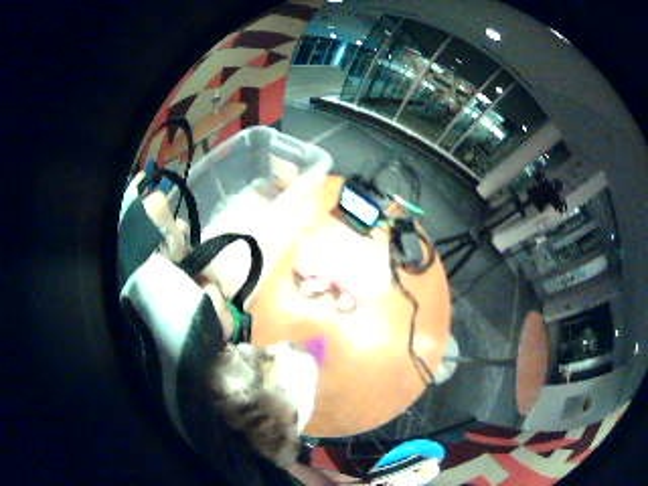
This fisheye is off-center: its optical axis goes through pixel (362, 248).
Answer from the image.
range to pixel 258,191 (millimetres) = 398
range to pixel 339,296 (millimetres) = 361
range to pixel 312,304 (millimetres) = 337
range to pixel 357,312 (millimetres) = 355
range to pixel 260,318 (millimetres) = 287
